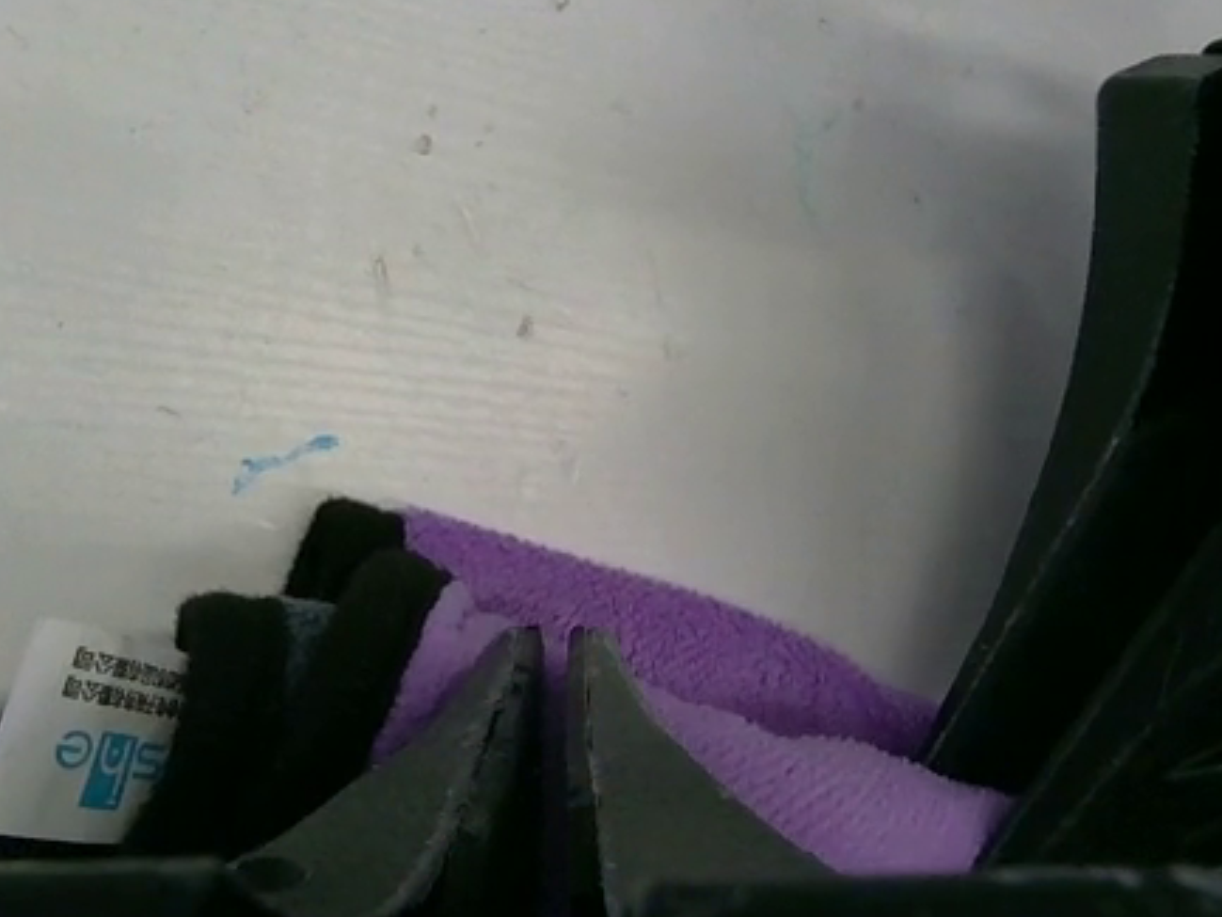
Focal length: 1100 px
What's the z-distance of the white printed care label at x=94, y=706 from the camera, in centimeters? Estimated at 13.7 centimeters.
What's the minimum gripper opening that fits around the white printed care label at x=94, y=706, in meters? About 0.020 meters.
